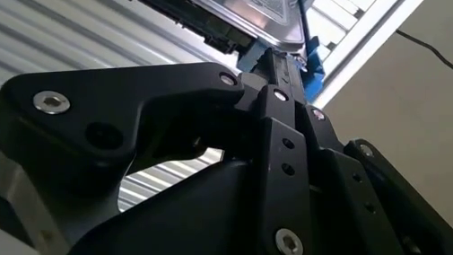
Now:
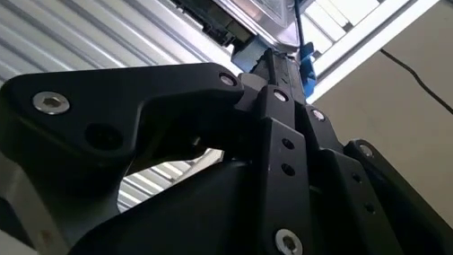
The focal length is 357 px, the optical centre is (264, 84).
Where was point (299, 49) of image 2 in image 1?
[304, 45]
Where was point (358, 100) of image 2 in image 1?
[388, 83]
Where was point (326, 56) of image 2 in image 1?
[341, 46]
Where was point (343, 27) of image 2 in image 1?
[354, 14]
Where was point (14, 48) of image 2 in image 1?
hidden
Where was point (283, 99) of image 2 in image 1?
[283, 98]
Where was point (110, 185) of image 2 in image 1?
on the gripper
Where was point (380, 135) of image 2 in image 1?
[417, 115]
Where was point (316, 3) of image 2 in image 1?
out of view
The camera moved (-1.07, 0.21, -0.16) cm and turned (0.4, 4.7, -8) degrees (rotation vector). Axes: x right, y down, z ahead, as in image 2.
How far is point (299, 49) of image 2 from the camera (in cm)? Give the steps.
In image 1: (304, 45)
Lens distortion: small
Without the rotation = (304, 45) rotated by (-0.4, -4.7, 8) degrees = (279, 52)
Parallax in x = 279 − 299 = -20 px
Pixels from centre = 279 − 264 = 15 px
Depth = (focal length × move right − pixels from centre × move ahead) ÷ parallax = (357 × (-1.07) − 15 × (-0.16)) ÷ (-20) = (-381.99 − (-2.4)) ÷ (-20) = -379.59 ÷ (-20) = 19.0 cm
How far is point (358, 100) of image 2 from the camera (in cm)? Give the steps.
In image 1: (388, 83)
Lens distortion: small
Without the rotation = (388, 83) rotated by (-0.4, -4.7, 8) degrees = (355, 100)
Parallax in x = 355 − 358 = -3 px, too small to triangulate
Depth ≈ 132.7 cm
